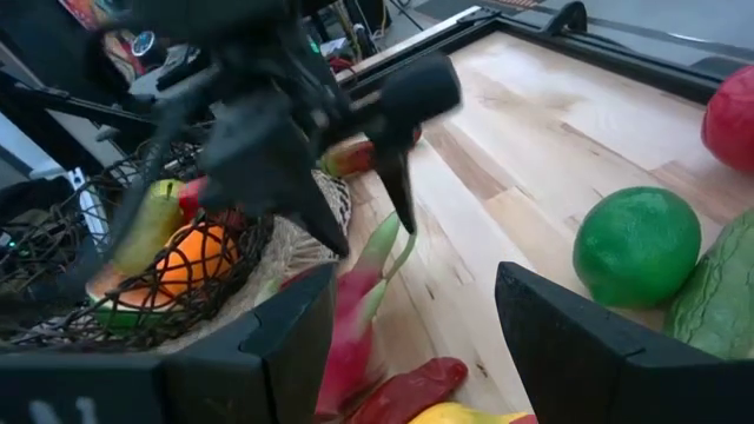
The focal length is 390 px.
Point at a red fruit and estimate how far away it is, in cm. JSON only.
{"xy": [728, 117], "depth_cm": 26.6}
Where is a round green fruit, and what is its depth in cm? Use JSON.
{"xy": [637, 245], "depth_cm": 22.0}
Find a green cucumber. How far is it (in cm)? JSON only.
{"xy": [710, 316], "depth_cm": 20.0}
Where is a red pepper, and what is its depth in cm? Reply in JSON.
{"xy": [417, 389], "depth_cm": 24.0}
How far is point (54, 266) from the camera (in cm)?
47.0
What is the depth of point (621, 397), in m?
0.057
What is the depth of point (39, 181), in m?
1.506
